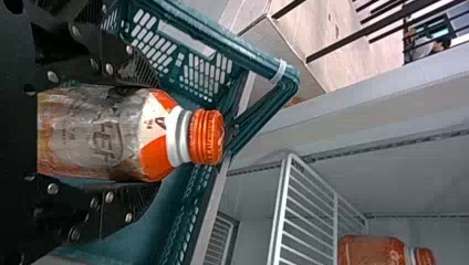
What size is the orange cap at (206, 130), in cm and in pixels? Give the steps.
Actual span ≈ 3.7 cm
Opposite edges: (206, 110), (206, 163)
Span in the image = 163 − 110 = 53 px
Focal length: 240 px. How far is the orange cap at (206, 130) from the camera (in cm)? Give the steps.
Distance = focal length × actual span ÷ span in the image = 240 × 3.7 ÷ 53 = 16.8 cm
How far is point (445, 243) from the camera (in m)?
0.462
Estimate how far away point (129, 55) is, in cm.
14.9
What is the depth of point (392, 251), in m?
0.359
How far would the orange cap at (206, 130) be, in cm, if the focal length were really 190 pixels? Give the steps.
Distance = focal length × actual span ÷ span in the image = 190 × 3.7 ÷ 53 = 13.3 cm
